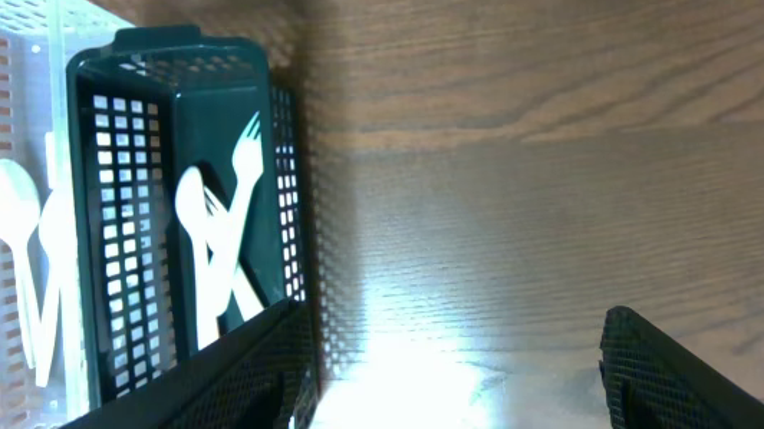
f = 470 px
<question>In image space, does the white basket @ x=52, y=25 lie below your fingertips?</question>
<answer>No</answer>
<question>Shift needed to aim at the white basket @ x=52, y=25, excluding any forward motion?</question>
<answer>Left 248 millimetres; up 34 millimetres</answer>
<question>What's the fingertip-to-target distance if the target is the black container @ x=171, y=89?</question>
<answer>About 351 millimetres</answer>
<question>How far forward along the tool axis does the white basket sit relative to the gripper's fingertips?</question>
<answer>About 222 millimetres</answer>
